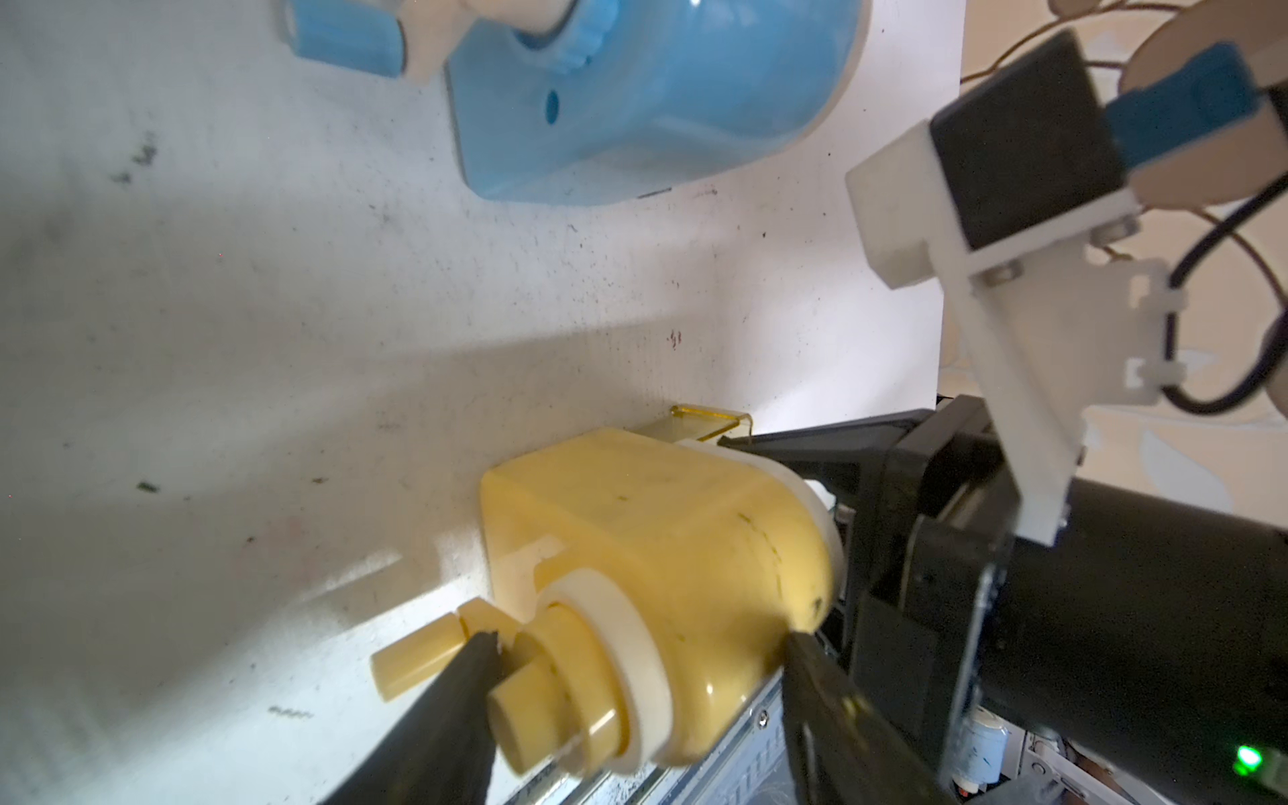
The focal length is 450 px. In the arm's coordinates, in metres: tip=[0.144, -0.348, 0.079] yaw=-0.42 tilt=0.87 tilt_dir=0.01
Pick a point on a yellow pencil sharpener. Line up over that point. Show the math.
Yellow pencil sharpener: pixel (668, 528)
Spot straight below the gripper: (641, 656)
Offset right in the image ~ 0.008 m
Offset up in the image ~ 0.024 m
Image right, in the arm's axes = (cos(yaw), sin(yaw)) = (cos(-0.42), sin(-0.42)) = (0.913, -0.408)
Image up, in the arm's axes = (-sin(yaw), cos(yaw)) = (0.408, 0.913)
Move = offset right * image right + offset up * image up = 0.008 * (0.913, -0.408) + 0.024 * (0.408, 0.913) = (0.017, 0.019) m
Goal = tip + move = (0.144, -0.348) + (0.017, 0.019) = (0.161, -0.329) m
Length of the move = sqrt(0.017**2 + 0.019**2) = 0.025 m
Lined up to begin with (within 0.02 m)? 0.025 >= 0.02, so no
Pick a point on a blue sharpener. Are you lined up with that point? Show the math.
Blue sharpener: pixel (649, 96)
Spot straight below the gripper: (641, 656)
Offset right in the image ~ -0.006 m
Offset up in the image ~ 0.098 m
Image right, in the arm's axes = (cos(yaw), sin(yaw)) = (cos(-0.42), sin(-0.42)) = (0.913, -0.408)
Image up, in the arm's axes = (-sin(yaw), cos(yaw)) = (0.408, 0.913)
Move = offset right * image right + offset up * image up = -0.006 * (0.913, -0.408) + 0.098 * (0.408, 0.913) = (0.035, 0.092) m
Goal = tip + move = (0.144, -0.348) + (0.035, 0.092) = (0.179, -0.256) m
Length of the move = sqrt(0.035**2 + 0.092**2) = 0.098 m
Lined up (within 0.02 m)? 0.098 >= 0.02, so no
